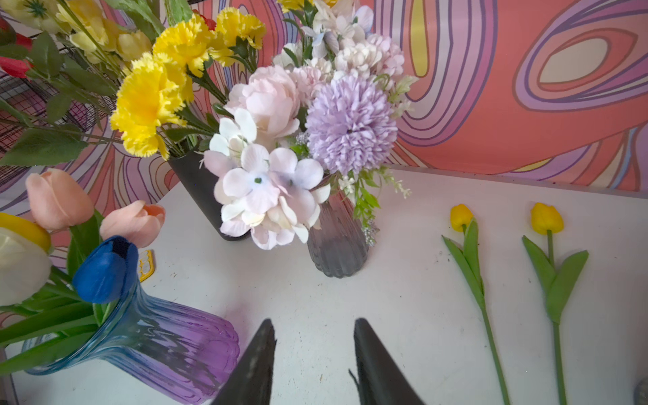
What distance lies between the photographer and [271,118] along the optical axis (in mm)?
158

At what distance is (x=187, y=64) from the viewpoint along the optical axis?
0.201m

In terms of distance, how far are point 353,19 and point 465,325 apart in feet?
1.205

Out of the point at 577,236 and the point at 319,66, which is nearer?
the point at 319,66

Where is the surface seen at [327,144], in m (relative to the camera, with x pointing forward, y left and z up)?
(0.148, -0.009, 0.035)

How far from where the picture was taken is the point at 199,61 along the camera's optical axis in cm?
19.6

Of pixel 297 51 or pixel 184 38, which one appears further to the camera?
pixel 297 51

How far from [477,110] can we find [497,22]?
123 mm

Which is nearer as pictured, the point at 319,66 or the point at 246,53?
the point at 319,66

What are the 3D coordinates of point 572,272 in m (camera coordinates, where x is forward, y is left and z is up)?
(0.302, -0.348, -0.088)

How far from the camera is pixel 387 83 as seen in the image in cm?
16.1

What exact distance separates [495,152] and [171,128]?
531 mm

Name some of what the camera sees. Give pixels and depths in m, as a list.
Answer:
- grey vase (336, 253): 0.355 m

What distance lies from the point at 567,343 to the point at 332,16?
0.426 m

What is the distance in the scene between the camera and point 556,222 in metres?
0.339

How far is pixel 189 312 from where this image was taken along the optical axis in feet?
1.014

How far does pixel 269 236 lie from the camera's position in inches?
6.42

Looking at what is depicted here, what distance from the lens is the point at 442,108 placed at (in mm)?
433
